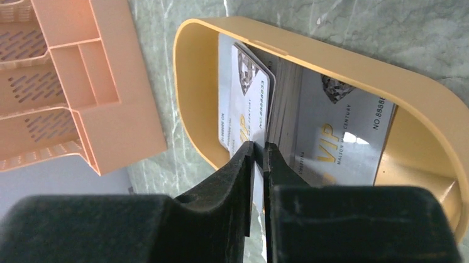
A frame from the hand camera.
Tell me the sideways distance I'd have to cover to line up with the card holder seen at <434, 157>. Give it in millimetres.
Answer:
right: 79
